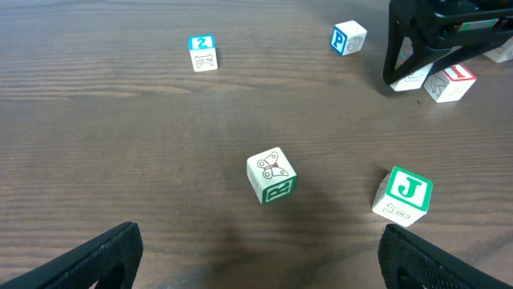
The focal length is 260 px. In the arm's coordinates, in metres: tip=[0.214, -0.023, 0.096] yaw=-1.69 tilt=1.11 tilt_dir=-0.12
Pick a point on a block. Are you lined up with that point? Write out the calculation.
Block: at (271, 173)
Spot straight below the gripper: (255, 288)
Error right in the image: about 0.011 m
Error up in the image: about 0.073 m
Image right, in the arm's axes = (cos(yaw), sin(yaw)) = (cos(-1.69), sin(-1.69)) = (-0.119, -0.993)
Image up, in the arm's axes = (-sin(yaw), cos(yaw)) = (0.993, -0.119)
Move = error right * image right + error up * image up = 0.011 * (-0.119, -0.993) + 0.073 * (0.993, -0.119) = (0.071, -0.020) m
Target = tip + move = (0.214, -0.023) + (0.071, -0.020) = (0.285, -0.043) m
Length of the move = sqrt(0.071^2 + (-0.020)^2) = 0.074 m
Lined up (within 0.02 m)? 0.074 >= 0.02, so no
